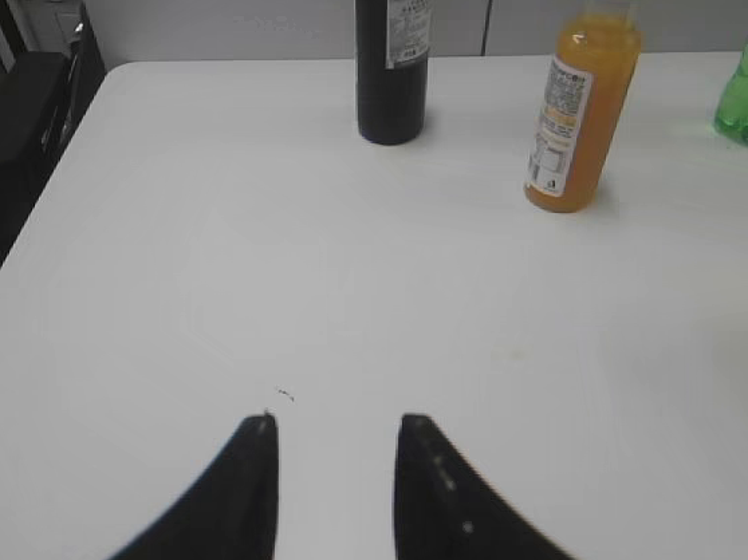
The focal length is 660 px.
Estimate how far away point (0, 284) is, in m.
0.489
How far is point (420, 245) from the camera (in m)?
0.492
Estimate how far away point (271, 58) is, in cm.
68.3
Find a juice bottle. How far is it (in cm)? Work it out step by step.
Location: (581, 115)
Endpoints: (546, 84), (622, 108)
Size in the image = √((622 - 546)² + (108 - 84)²) = 80 px
Real size ≈ 5.2 cm
Distance from the camera = focal length × real size / size in the image = 660 × 5.2 / 80 = 42.9 cm
